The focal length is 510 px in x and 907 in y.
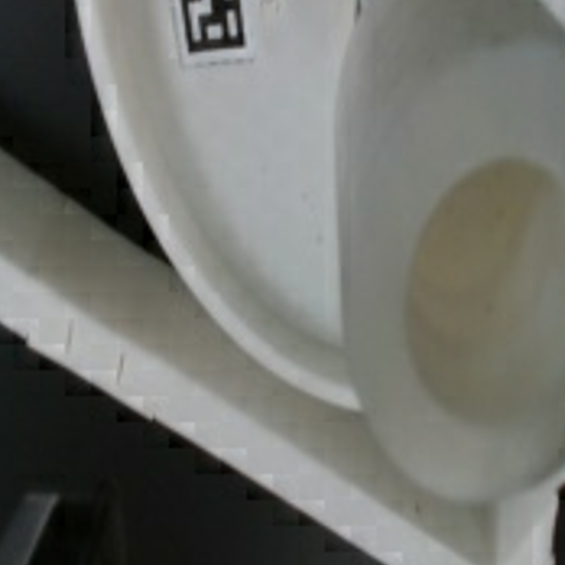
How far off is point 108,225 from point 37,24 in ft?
0.167

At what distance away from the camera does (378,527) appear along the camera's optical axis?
0.726 feet

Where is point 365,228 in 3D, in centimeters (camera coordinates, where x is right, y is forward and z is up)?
(1.5, 9.3, 0.6)

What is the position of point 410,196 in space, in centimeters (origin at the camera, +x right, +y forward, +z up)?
(2.2, 8.9, 0.8)

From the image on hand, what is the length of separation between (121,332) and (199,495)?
0.307 ft

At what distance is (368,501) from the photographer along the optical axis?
0.216 m

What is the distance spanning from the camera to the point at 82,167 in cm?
20.6

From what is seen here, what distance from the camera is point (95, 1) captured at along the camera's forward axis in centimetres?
16.7

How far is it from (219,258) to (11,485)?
0.167m

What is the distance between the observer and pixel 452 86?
85 millimetres

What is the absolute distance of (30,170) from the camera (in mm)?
209

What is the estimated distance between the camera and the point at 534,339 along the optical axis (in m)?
0.091

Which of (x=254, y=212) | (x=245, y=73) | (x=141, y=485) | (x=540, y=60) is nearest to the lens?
(x=540, y=60)

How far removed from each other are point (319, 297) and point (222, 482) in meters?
0.092

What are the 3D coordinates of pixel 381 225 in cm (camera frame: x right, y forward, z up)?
(1.8, 9.1, 0.6)

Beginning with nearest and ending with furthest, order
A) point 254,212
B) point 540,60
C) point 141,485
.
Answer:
1. point 540,60
2. point 254,212
3. point 141,485

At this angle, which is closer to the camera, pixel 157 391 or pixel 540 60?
pixel 540 60

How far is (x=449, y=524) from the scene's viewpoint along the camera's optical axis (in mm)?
226

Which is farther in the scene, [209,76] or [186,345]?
[186,345]

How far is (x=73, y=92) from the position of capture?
194 millimetres

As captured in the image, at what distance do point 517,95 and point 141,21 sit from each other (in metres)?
0.131

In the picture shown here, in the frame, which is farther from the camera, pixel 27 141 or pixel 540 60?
pixel 27 141

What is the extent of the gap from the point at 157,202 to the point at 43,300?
0.048 m
